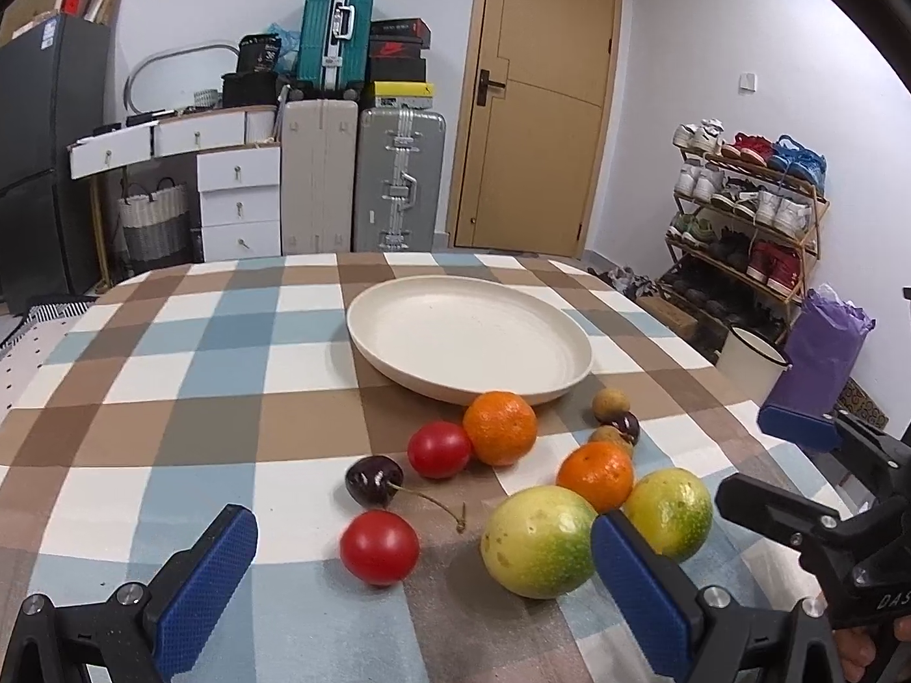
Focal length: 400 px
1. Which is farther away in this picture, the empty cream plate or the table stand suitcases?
table stand suitcases
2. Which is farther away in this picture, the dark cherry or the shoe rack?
shoe rack
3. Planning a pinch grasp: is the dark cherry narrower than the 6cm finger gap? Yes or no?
yes
